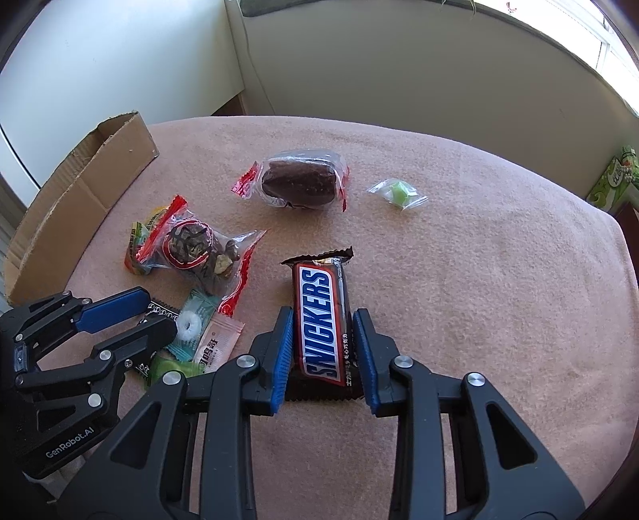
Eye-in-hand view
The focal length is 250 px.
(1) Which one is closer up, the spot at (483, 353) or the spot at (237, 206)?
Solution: the spot at (483, 353)
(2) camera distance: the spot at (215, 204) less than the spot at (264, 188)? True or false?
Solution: false
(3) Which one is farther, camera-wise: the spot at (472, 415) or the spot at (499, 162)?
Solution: the spot at (499, 162)
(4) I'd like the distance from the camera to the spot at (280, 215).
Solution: 16.5 cm
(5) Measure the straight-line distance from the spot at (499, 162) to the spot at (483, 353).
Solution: 18.0 cm
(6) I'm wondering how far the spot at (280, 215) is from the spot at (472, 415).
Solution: 15.4 cm
